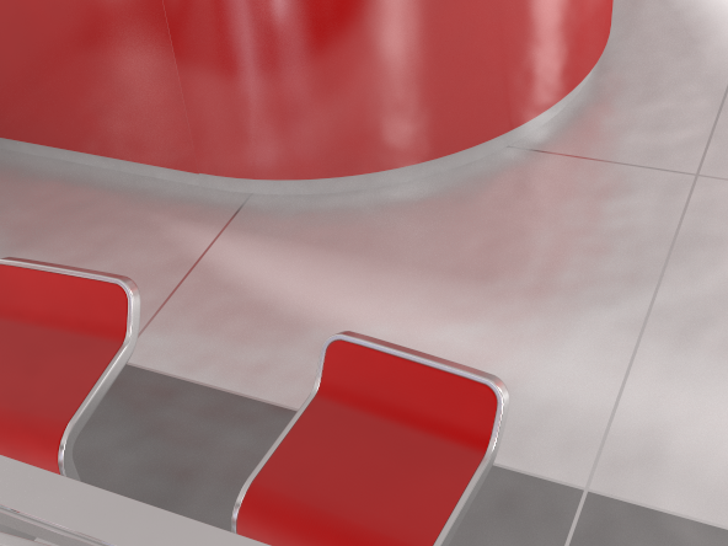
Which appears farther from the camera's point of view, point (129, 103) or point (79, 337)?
point (129, 103)

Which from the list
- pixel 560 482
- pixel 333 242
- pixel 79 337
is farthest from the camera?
pixel 333 242

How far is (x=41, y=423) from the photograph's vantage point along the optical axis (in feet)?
7.36

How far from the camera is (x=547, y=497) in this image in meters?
2.93

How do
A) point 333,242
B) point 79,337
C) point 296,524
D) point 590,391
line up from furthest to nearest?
point 333,242 → point 590,391 → point 79,337 → point 296,524

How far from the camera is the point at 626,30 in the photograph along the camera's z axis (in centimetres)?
481

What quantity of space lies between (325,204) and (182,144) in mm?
573

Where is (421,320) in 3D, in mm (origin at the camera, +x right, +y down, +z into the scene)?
(180, 152, 3498)

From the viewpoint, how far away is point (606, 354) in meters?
3.32

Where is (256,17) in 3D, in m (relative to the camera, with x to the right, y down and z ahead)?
(-0.35, -0.83, 3.58)

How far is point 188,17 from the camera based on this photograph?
11.9ft

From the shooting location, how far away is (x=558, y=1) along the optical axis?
3.95 metres

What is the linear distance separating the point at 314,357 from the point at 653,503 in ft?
3.59

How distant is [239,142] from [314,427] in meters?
1.93

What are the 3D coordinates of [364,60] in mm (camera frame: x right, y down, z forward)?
(-1, -709, 3691)

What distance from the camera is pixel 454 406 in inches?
83.8

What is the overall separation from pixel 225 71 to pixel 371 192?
2.33 feet

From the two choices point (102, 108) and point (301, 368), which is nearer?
point (301, 368)

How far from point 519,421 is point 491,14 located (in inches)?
56.5

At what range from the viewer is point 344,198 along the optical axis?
4033 mm

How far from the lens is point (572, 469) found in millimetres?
2997

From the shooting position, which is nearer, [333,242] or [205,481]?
[205,481]

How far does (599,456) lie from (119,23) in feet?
7.06
